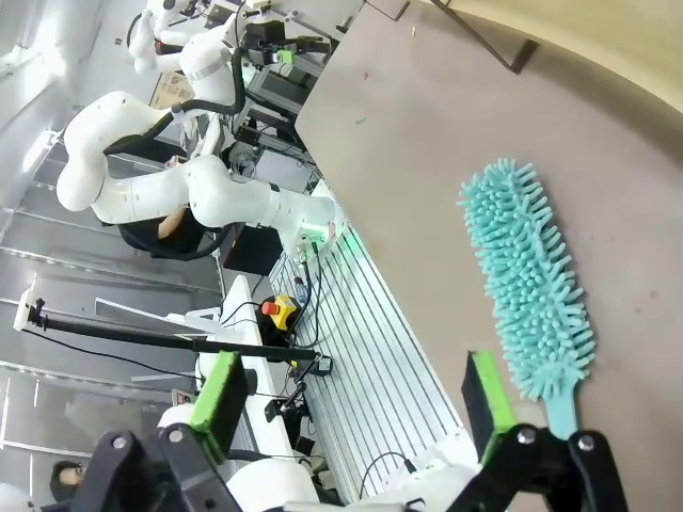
Q1. the depth at the spot at <187, 277>?
[A] 13.7 feet
[B] 8.5 feet
A1. A

Q2. What distance is the duster at pixel <529, 283> from the camera at?
[A] 2.3 feet
[B] 1.3 feet
A2. B

Q3. What's the distance to the spot at <143, 408> from the camera position?
[A] 4.5 feet
[B] 8.5 feet
A3. B

Q4. Determine the distance from the spot at <378, 165> to the duster at pixel <529, 283>.
[A] 2.9 feet
[B] 6.2 feet
[C] 1.3 feet
A4. C

Q5. What distance is there between the spot at <187, 277> and the spot at <143, 408>?
[A] 3.0 feet
[B] 6.1 feet
A5. B

Q6. hey which is further back, the spot at <157, 281> or the spot at <347, 208>
[A] the spot at <347, 208>
[B] the spot at <157, 281>
A6. B

Q7. How much more depth does the spot at <105, 40> have than the spot at <378, 165>?
[A] 12.1 feet
[B] 53.0 feet
[C] 32.4 feet
[D] 19.8 feet
A7. A

